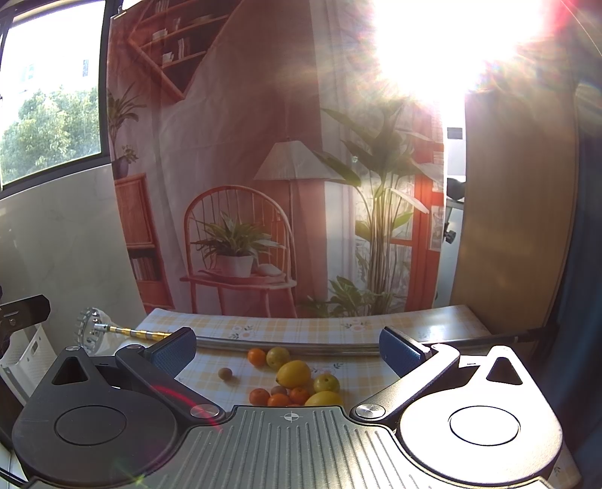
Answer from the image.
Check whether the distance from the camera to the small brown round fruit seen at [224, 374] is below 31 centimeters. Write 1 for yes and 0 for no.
0
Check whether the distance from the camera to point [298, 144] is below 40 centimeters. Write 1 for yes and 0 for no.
0
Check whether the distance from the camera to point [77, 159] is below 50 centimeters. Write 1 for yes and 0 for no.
0
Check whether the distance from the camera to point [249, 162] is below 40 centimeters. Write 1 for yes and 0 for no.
0
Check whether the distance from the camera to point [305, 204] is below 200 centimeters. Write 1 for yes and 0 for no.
1
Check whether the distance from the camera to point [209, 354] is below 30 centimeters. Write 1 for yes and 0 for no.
0
